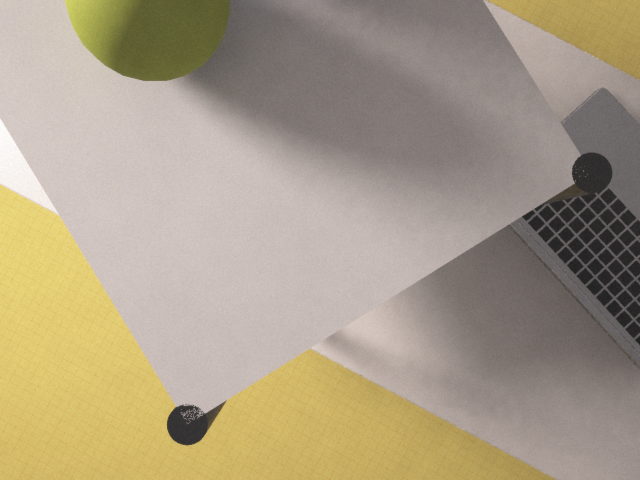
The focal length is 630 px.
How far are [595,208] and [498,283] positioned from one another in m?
0.161

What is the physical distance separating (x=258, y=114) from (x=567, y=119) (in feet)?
2.262

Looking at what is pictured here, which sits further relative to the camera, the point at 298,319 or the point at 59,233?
the point at 59,233

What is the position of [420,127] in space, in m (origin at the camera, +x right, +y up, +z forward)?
(0.042, 0.047, 0.263)

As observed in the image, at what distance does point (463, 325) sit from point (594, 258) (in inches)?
7.64

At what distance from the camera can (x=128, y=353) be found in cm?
162.3

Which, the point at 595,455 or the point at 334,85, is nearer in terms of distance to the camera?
the point at 334,85

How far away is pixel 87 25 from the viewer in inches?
8.60

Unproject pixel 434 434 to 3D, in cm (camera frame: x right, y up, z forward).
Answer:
(29.3, -49.7, 161.8)

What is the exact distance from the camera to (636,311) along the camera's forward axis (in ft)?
2.746

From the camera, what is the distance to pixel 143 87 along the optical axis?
0.264 meters

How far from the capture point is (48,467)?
161.6cm

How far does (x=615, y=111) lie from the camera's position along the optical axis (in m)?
0.844

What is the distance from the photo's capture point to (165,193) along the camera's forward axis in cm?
26.3

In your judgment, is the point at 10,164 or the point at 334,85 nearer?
the point at 334,85

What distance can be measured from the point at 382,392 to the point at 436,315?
82.3 centimetres

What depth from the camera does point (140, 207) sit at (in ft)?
0.861

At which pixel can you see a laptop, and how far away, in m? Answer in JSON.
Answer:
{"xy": [597, 225], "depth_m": 0.840}
